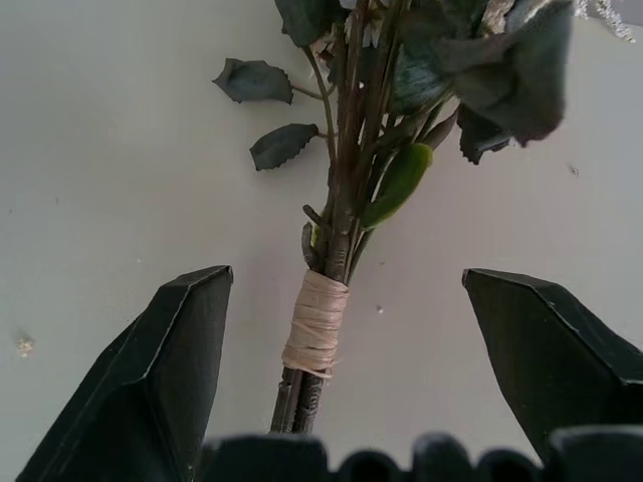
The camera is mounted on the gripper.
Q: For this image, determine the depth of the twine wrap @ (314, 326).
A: 11.7 cm.
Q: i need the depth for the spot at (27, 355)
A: 13.4 cm.
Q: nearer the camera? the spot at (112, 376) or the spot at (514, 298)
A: The spot at (112, 376).
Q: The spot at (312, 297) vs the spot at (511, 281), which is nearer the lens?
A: The spot at (511, 281).
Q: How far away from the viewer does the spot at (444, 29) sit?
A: 9.4 cm.
